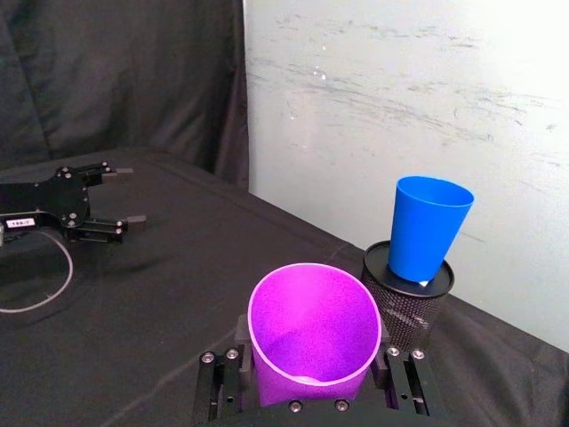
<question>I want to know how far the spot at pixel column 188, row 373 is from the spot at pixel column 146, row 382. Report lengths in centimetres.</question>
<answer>3.7 centimetres.</answer>
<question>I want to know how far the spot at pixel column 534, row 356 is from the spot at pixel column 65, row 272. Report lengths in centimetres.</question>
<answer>54.7 centimetres.</answer>
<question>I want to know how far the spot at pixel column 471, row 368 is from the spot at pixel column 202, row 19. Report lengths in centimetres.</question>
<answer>83.8 centimetres.</answer>
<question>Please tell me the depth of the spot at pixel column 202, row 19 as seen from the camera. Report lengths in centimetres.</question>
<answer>79.5 centimetres.</answer>
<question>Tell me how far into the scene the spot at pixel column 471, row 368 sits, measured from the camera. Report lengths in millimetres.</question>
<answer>350 millimetres.</answer>
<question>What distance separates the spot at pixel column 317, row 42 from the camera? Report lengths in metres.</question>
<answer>0.777 metres.</answer>
